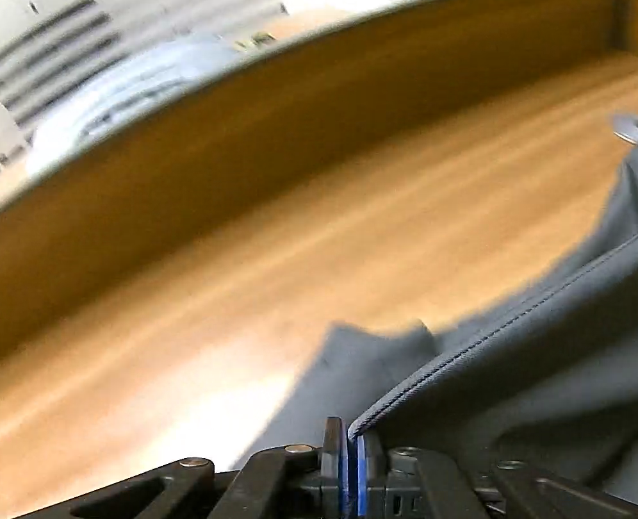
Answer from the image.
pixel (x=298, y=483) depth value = 0.095 metres
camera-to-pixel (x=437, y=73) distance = 0.456 metres
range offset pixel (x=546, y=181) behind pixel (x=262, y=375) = 0.054 metres
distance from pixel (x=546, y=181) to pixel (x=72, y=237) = 0.414 metres
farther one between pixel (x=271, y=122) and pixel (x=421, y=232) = Pixel (x=271, y=122)
